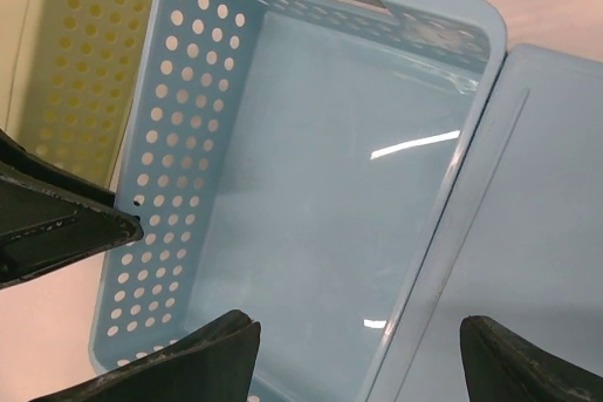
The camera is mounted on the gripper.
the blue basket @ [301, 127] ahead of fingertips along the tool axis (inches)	8.0
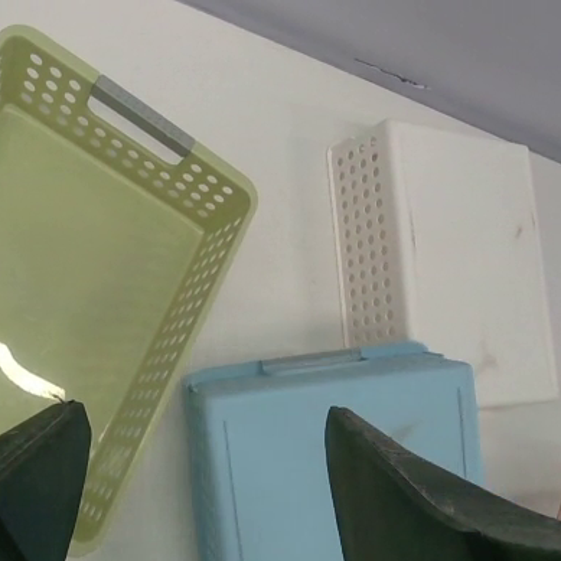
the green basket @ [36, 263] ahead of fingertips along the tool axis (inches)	9.7
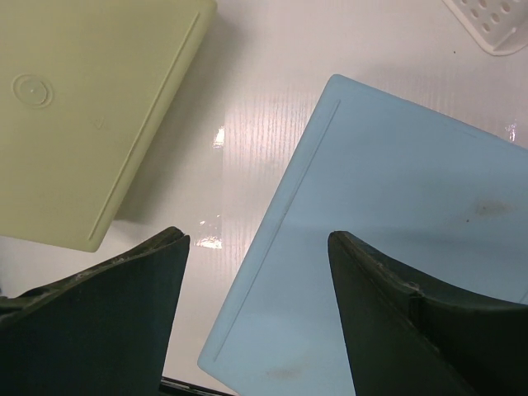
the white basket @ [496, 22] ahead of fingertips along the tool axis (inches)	7.0
